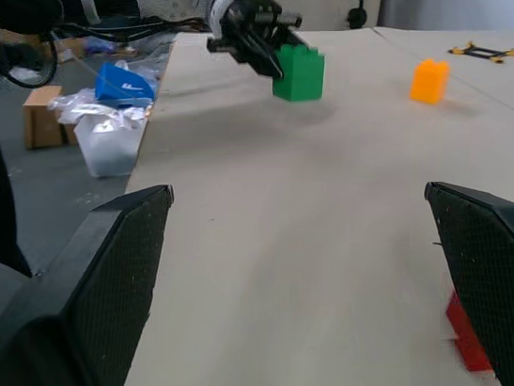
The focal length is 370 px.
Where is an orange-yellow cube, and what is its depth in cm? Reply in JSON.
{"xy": [430, 81], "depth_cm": 41.5}
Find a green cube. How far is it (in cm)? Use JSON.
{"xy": [303, 63], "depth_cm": 35.7}
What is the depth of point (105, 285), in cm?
6.4
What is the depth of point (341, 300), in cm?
19.2
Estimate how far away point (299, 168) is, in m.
0.301
